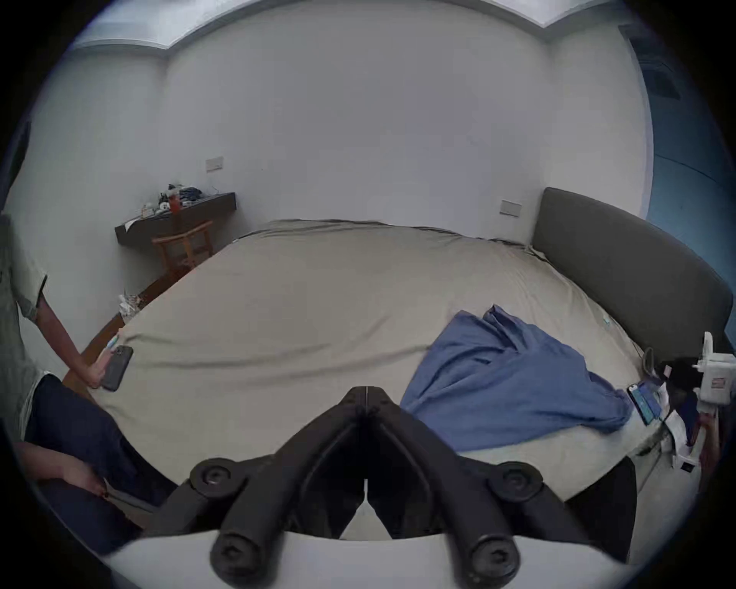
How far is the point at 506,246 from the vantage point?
4.256 ft

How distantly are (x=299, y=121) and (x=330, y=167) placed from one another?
39.2 centimetres

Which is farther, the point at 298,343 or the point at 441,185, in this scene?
the point at 441,185

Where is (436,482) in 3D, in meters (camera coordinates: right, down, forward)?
(0.020, 0.054, 0.045)

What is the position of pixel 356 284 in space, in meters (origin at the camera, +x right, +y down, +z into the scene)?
(-0.039, -0.035, 0.717)

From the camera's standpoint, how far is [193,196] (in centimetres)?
116.5

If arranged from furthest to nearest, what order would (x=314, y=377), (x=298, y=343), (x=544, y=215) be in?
1. (x=544, y=215)
2. (x=298, y=343)
3. (x=314, y=377)

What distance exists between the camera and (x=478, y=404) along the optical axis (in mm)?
353

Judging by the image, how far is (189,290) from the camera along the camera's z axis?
630mm

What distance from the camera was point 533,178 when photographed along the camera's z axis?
1.11 meters

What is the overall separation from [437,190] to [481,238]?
47.1 cm

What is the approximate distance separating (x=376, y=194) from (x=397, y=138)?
0.39m

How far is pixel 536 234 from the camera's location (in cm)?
127.0

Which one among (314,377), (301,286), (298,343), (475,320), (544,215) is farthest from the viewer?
(544,215)

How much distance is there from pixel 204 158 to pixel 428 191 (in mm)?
1724

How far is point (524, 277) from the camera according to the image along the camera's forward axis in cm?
88.4

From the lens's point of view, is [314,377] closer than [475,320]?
Yes

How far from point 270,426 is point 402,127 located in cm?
151.8

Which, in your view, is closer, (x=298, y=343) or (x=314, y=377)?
(x=314, y=377)

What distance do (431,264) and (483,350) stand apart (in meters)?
0.50

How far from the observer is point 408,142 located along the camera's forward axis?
1121mm

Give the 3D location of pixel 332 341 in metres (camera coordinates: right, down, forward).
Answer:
(-0.083, 0.106, 0.489)

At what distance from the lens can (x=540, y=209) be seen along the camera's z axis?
1192 mm
